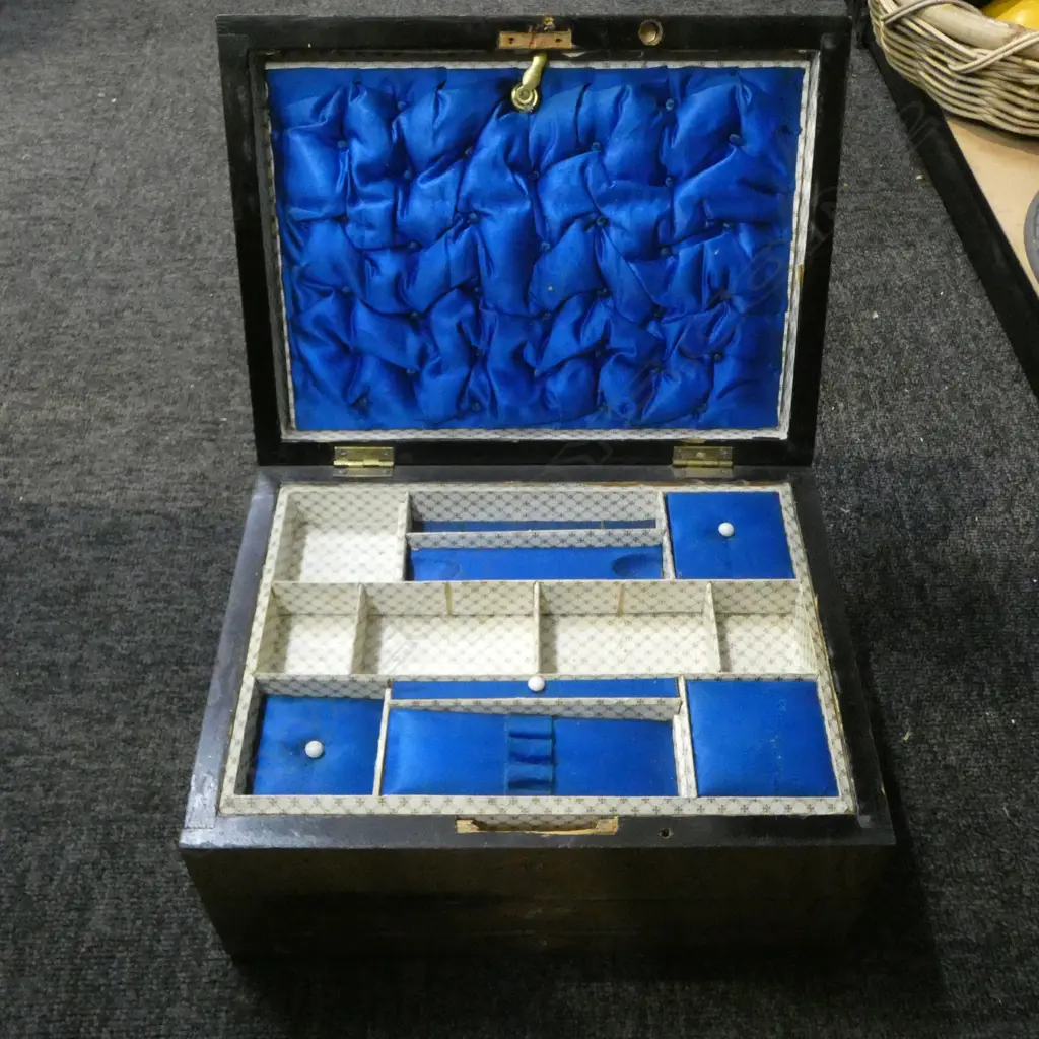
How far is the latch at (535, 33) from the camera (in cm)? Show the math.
Opposite edges: (497, 35), (572, 33)
True size ~ 3.5 cm
Apparent size = sqrt((572 - 497)**2 + (35 - 33)**2) = 75 px
Focal length ~ 1360 px
Depth = focal length * true size / apparent size = 1360 * 3.5 / 75 = 63.5 cm
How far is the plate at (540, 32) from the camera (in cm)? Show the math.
Opposite edges: (498, 35), (572, 35)
True size ~ 3.5 cm
Apparent size = 572 - 498 = 74 px
Depth = focal length * true size / apparent size = 1360 * 3.5 / 74 = 64.3 cm
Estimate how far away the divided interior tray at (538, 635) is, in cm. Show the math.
Opposite edges: (243, 662), (830, 662)
True size ~ 28.7 cm
Apparent size = 830 - 243 = 587 px
Depth = focal length * true size / apparent size = 1360 * 28.7 / 587 = 66.5 cm
